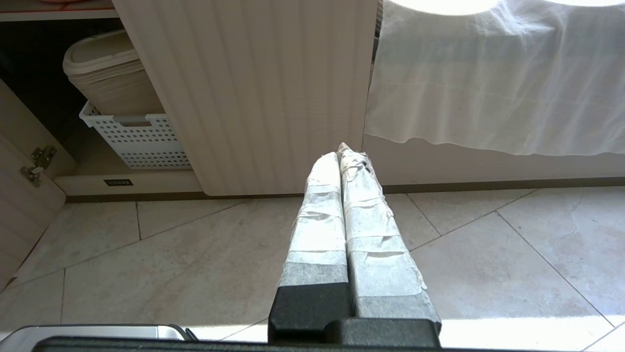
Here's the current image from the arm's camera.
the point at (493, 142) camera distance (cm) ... 70.5
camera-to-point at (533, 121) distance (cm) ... 65.9
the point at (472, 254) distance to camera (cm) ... 75.5
